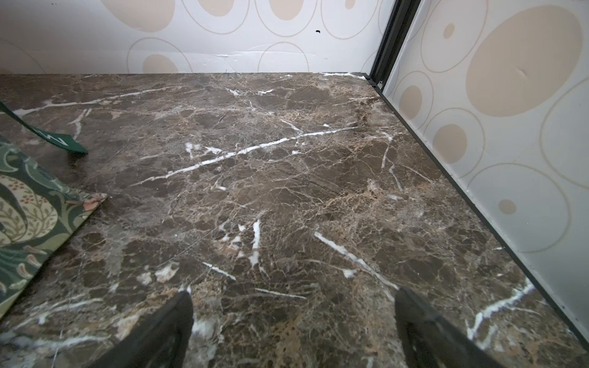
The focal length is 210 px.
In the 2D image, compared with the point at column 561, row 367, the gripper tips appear higher.
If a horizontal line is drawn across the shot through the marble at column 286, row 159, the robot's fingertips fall below it.
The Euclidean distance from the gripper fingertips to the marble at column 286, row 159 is 6.6 in.
